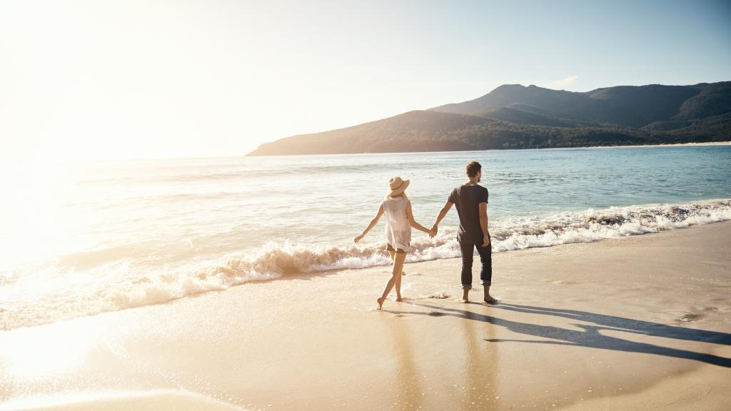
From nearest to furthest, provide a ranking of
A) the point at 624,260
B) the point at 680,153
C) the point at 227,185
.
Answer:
the point at 624,260, the point at 227,185, the point at 680,153

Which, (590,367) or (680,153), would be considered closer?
(590,367)

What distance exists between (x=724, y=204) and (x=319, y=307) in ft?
61.0

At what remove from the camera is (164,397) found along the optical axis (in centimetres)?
360

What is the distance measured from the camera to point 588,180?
27.5 m

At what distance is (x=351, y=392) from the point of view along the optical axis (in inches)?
137

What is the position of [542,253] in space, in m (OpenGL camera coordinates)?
(4.34, -1.18, -9.04)

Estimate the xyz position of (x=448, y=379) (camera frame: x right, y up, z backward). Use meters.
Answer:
(0.81, -1.69, -3.57)

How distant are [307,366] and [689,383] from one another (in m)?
3.63

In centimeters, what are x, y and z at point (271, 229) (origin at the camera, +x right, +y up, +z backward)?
(-338, -86, -1325)

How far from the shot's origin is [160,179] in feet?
131

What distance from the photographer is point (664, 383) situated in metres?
3.36

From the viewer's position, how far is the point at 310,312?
573 centimetres

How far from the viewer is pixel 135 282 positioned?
736 centimetres

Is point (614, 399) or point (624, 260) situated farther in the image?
point (624, 260)

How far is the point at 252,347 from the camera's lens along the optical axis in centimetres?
457

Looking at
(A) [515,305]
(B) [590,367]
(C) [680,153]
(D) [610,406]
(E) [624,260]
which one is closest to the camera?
(D) [610,406]

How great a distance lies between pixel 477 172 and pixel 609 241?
7.04 m

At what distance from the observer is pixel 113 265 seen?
955cm

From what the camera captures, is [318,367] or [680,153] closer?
[318,367]

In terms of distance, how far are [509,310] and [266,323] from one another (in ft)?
11.7

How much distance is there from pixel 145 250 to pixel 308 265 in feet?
18.3

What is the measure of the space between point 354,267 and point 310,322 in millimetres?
3502
